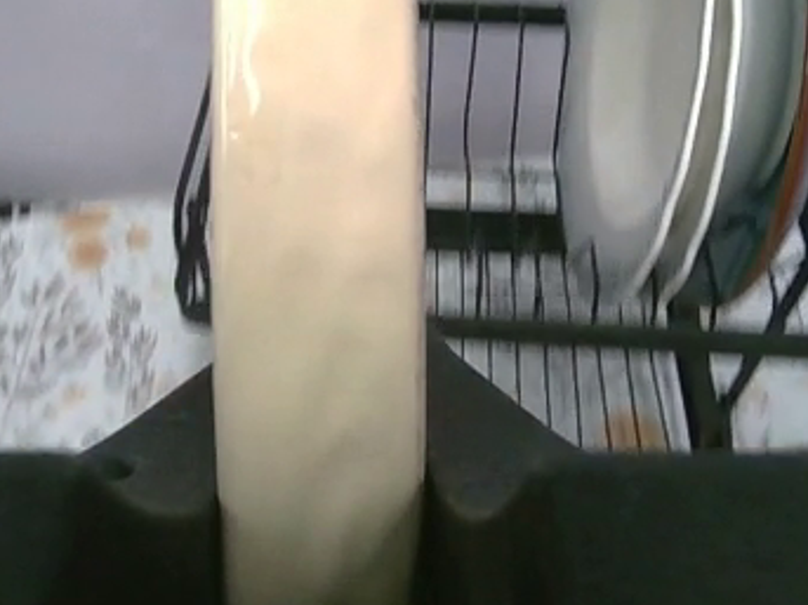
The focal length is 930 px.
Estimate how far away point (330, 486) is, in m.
0.066
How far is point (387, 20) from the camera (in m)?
0.068
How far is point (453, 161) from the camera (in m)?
0.766
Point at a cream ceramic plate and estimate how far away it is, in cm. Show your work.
Pixel: (316, 205)
Edges: (212, 164), (419, 163)
Apparent size = √((419 − 212)² + (164 − 163)²) = 207 px
Real size ≈ 1.5 cm
Depth = focal length × real size / apparent size = 930 × 1.5 / 207 = 6.7 cm
